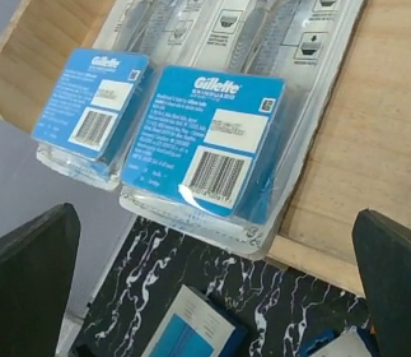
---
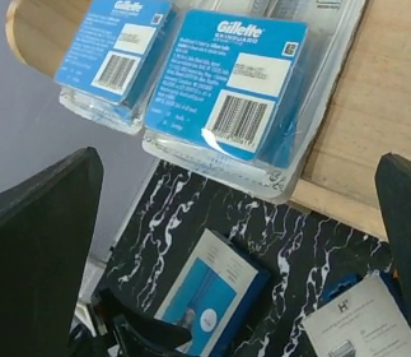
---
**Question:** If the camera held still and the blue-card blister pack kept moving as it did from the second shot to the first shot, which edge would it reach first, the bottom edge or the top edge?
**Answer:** the bottom edge

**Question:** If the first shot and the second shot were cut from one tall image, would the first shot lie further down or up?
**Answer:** up

